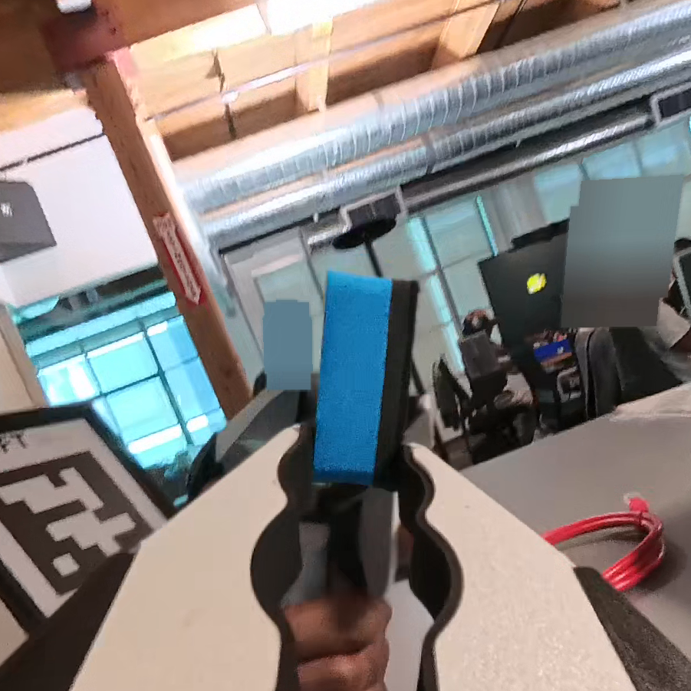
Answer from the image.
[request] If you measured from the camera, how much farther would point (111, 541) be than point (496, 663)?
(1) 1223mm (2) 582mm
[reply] (2)
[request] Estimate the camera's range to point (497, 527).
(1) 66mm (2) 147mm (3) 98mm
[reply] (3)
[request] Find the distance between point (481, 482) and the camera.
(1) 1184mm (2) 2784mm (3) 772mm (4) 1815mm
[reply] (3)
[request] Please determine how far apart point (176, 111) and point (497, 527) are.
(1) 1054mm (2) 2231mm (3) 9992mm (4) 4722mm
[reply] (4)
